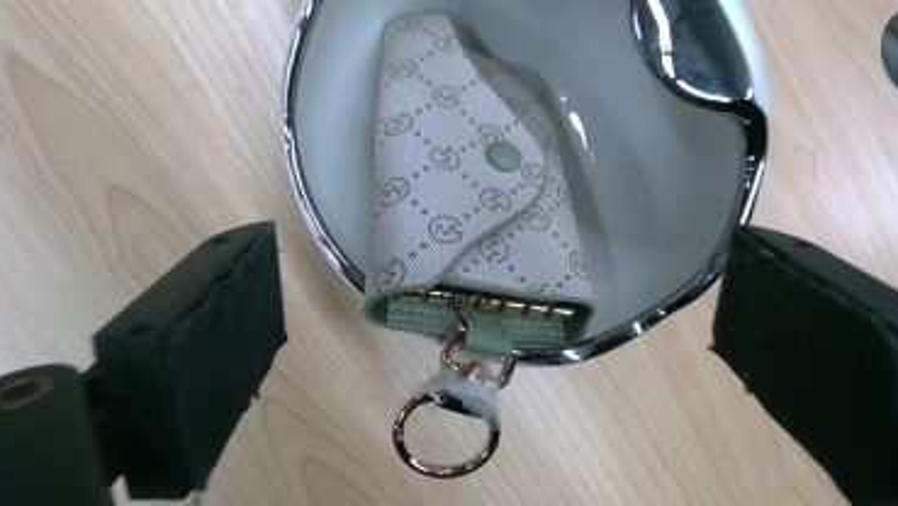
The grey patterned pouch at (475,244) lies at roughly 13 centimetres from the camera.
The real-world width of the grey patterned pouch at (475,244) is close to 6 centimetres.
